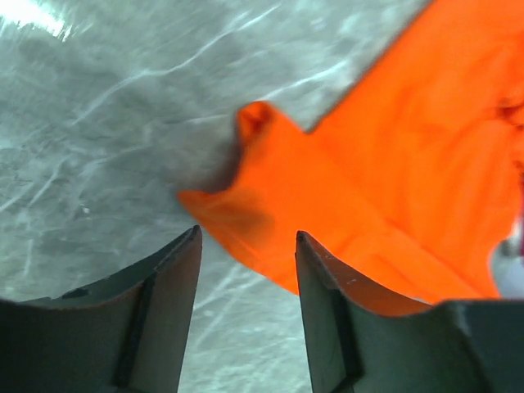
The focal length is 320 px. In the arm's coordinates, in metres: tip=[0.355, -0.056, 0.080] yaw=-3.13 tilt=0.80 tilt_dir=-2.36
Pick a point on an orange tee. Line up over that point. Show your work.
Orange tee: at (401, 182)
Going straight down, the gripper lands at: (198, 203)
Offset right in the image ~ 0.210 m
Offset up in the image ~ -0.024 m, after correcting for the viewing angle (in raw pixels, the point is above the landing spot)
Image right, in the arm's axes = (cos(yaw), sin(yaw)) = (cos(-3.13), sin(-3.13)) = (-1.000, -0.012)
Image up, in the arm's axes = (-sin(yaw), cos(yaw)) = (0.012, -1.000)
Move = offset right * image right + offset up * image up = 0.210 * (-1.000, -0.012) + (-0.024) * (0.012, -1.000) = (-0.210, 0.021) m
Goal = tip + move = (0.355, -0.056) + (-0.210, 0.021) = (0.145, -0.035) m
Length of the move = sqrt((-0.210)**2 + 0.021**2) = 0.211 m
Already lined up (within 0.02 m)? 0.211 >= 0.02, so no
